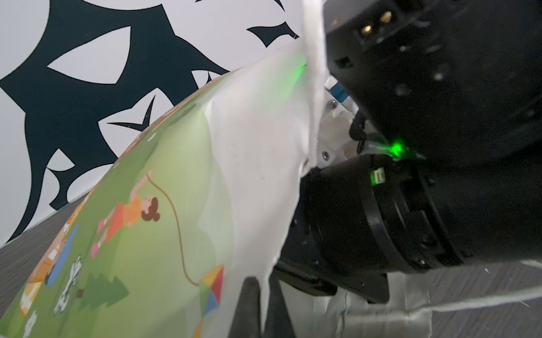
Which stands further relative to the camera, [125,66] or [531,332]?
[125,66]

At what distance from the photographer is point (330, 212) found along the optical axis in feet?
0.442

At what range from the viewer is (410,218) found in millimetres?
112

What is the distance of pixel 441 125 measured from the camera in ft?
0.258

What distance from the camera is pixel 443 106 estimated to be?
0.074 meters

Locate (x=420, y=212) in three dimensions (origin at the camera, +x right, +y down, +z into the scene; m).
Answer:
(0.058, 0.015, 0.108)

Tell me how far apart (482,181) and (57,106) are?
18.27 inches

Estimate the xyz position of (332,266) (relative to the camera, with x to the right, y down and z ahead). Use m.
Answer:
(0.031, 0.045, 0.141)

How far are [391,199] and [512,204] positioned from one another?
0.037 metres

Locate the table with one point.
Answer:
[527,287]

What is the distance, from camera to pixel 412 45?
6.4 centimetres

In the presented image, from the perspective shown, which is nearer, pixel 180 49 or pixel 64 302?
pixel 64 302

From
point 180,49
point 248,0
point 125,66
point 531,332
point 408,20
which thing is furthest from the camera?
point 248,0

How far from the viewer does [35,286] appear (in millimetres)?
151

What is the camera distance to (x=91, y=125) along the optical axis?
39.4cm

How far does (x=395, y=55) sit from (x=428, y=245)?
78 mm

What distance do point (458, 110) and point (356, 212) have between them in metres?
0.063

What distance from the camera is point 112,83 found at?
0.384m
